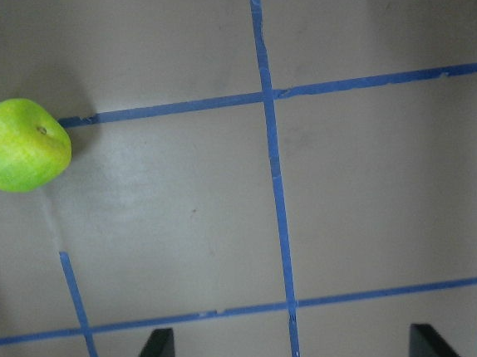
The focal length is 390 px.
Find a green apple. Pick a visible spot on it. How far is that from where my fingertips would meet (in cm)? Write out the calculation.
Where the fingertips would meet: pixel (289, 335), depth ≈ 16.0 cm
Green apple: pixel (31, 142), depth ≈ 33.5 cm
Forward = object depth − fingertip depth = 33.5 − 16.0 = 17.5 cm
Right of the fingertips ≈ -21.2 cm
Down from the fingertips ≈ -10.4 cm
Total distance = √(forward² + right² + down²) = √(17.5² + (-21.2)² + (-10.4)²) = 29.4 cm
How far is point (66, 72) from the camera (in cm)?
37.4
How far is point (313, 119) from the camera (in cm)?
39.2
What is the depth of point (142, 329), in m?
0.458
